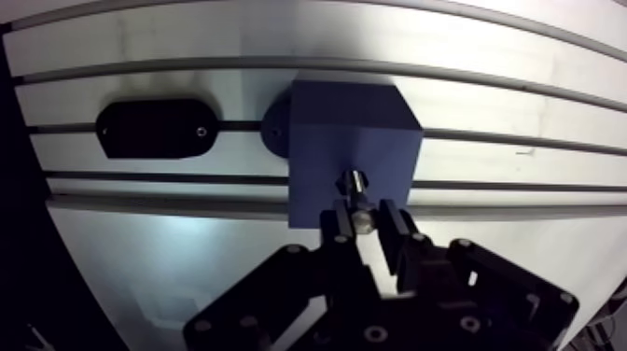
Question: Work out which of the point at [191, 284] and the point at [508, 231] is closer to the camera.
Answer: the point at [508, 231]

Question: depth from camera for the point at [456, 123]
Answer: 10.3 inches

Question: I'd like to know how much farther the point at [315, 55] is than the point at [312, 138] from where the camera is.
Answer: 1.6 inches

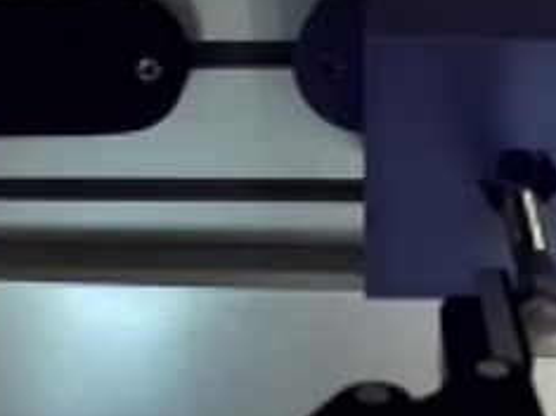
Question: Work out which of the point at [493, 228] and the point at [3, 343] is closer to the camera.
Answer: the point at [493, 228]

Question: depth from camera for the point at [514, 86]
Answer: 7.8 inches

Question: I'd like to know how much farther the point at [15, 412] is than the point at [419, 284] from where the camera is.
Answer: 5.4 inches

